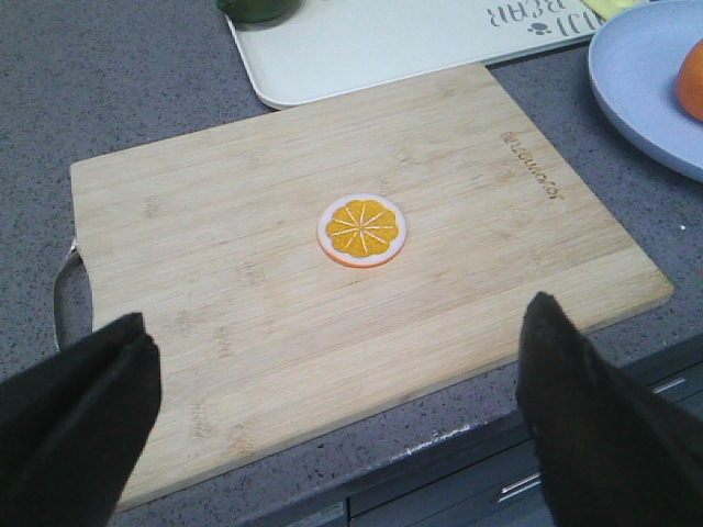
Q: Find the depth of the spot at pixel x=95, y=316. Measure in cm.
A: 31.2 centimeters.
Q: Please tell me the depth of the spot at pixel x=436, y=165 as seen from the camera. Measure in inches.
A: 15.2 inches.
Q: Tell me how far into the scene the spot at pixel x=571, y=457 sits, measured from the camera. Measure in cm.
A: 8.5 centimeters.
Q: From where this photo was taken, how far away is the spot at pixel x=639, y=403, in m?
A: 0.074 meters.
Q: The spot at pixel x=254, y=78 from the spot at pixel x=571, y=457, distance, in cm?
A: 42.1 centimeters.
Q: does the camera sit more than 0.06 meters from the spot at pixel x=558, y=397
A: Yep.
